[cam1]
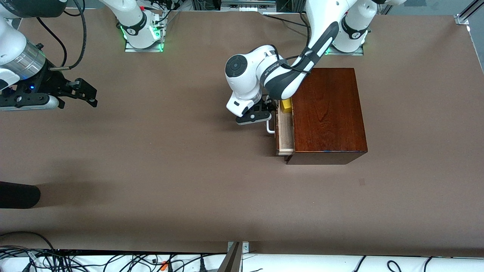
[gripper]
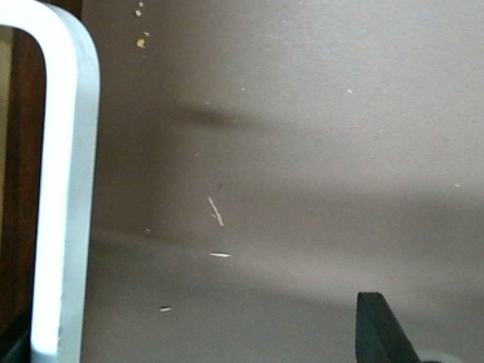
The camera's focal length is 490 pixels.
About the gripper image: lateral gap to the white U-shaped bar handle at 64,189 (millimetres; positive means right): -31
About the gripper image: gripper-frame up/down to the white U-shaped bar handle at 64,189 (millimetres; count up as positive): 51
